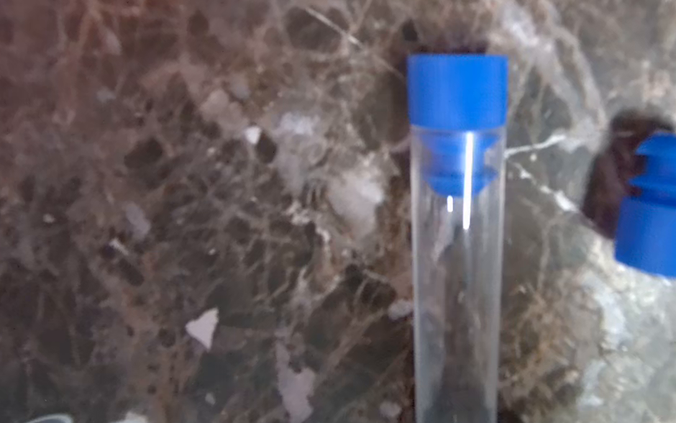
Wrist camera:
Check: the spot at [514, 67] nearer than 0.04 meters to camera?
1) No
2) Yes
1)
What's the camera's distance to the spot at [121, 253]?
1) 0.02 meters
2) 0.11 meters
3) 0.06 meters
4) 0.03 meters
2)
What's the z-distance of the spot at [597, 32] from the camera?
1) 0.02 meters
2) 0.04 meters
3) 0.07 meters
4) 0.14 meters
3)
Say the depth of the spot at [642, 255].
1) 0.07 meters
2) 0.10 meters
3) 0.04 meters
1)
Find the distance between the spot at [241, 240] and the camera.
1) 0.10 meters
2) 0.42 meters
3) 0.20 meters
1)
